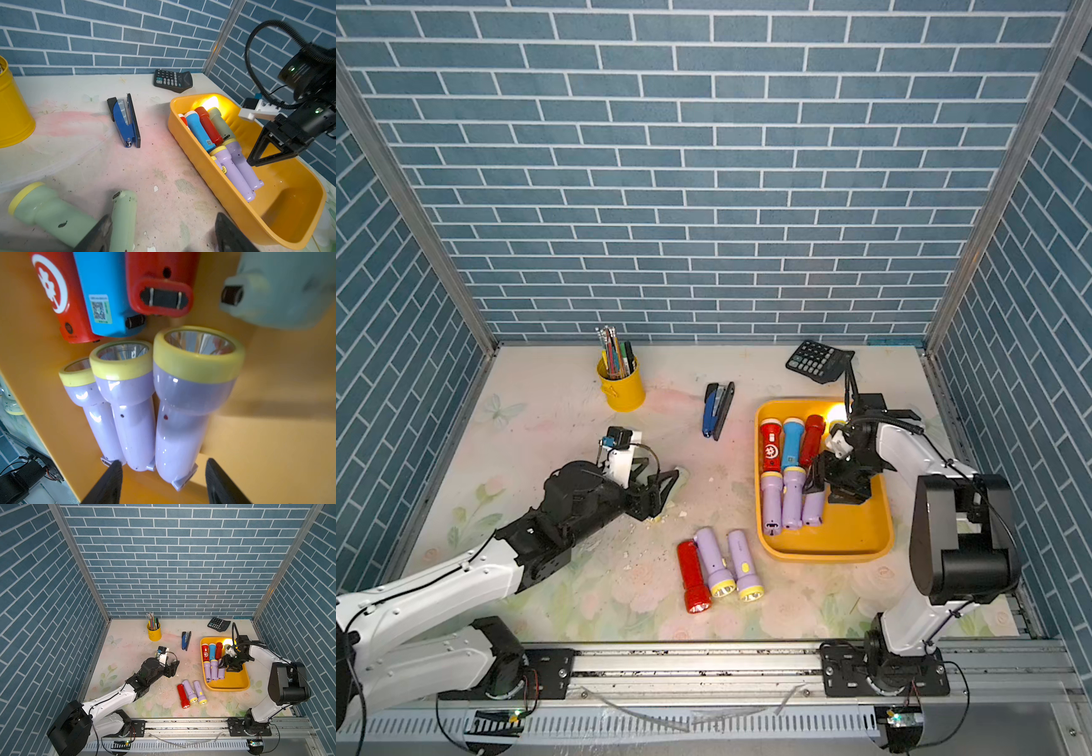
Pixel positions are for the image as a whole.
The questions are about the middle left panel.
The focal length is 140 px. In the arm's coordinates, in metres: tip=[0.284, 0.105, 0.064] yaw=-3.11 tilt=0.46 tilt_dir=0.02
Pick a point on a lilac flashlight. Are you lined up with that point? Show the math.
Lilac flashlight: pixel (183, 419)
Spot straight below the gripper: (168, 450)
Offset right in the image ≈ 0.011 m
Offset up in the image ≈ 0.034 m
Image right, in the arm's axes = (cos(yaw), sin(yaw)) = (cos(-3.11), sin(-3.11)) = (-1.000, -0.032)
Image up, in the arm's axes = (-sin(yaw), cos(yaw)) = (0.032, -1.000)
Move = offset right × image right + offset up × image up = 0.011 × (-1.000, -0.032) + 0.034 × (0.032, -1.000) = (-0.010, -0.034) m
New position = tip + move = (0.284, 0.105) + (-0.010, -0.034) = (0.274, 0.071) m
Length of the move = √((-0.010)² + (-0.034)²) = 0.035 m
Lined up (within 0.02 m)? 0.035 ≥ 0.02, so no
